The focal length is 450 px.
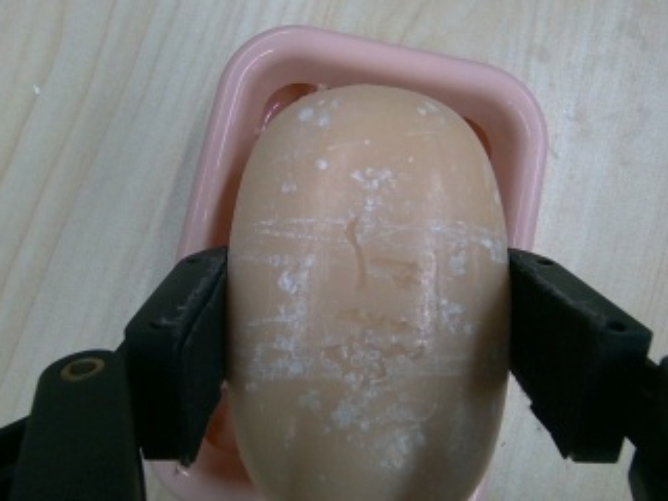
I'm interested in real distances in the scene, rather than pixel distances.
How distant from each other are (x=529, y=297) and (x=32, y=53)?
0.533 ft

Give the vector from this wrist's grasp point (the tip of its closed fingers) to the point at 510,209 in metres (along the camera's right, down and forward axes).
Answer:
(0.038, -0.018, 0.003)

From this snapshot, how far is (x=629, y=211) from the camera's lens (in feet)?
0.482

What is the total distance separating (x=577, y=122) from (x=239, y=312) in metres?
0.128

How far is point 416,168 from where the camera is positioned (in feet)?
0.259

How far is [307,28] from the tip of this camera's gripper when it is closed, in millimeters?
67

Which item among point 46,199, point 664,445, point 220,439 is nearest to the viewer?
point 664,445

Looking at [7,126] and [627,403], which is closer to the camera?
[627,403]

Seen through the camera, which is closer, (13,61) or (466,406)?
(466,406)

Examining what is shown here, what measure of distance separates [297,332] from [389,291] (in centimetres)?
1.7

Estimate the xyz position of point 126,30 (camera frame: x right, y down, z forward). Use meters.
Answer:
(-0.067, -0.071, 0.144)

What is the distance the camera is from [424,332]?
0.074m

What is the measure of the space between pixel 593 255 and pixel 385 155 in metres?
0.101

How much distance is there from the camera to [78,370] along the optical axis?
2.58 inches

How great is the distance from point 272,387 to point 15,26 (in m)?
0.150

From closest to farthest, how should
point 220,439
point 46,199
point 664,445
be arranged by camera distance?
point 664,445, point 220,439, point 46,199

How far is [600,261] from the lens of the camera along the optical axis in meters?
0.146

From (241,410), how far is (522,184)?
3.39 inches

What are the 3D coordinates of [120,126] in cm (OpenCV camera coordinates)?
(-6.8, -4.0, 14.2)

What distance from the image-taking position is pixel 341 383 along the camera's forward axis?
7.2 centimetres

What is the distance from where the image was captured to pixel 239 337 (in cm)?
7.9

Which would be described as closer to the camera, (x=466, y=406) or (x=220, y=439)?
(x=466, y=406)

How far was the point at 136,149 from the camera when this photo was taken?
0.142 m

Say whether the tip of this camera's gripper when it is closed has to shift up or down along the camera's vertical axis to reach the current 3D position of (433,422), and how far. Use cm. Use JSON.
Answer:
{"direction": "down", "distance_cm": 2.0}

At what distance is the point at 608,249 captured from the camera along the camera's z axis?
14.6 centimetres

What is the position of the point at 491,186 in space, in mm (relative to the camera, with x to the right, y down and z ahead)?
(30, -12, 87)

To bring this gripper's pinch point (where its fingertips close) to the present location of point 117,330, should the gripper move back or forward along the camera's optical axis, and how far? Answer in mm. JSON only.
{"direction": "forward", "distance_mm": 25}
